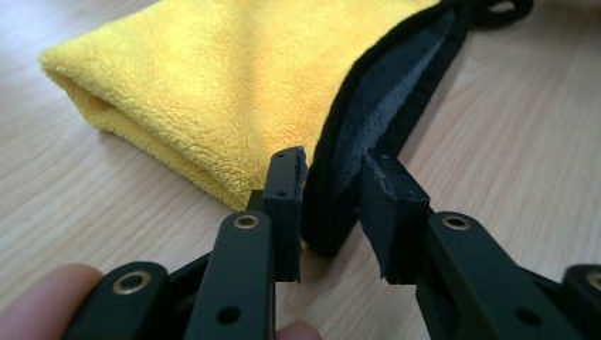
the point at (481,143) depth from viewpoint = 15 cm.
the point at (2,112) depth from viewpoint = 15 cm.
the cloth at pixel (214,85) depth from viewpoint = 12 cm.
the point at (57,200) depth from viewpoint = 13 cm.
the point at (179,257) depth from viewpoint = 11 cm.
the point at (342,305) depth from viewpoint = 11 cm.
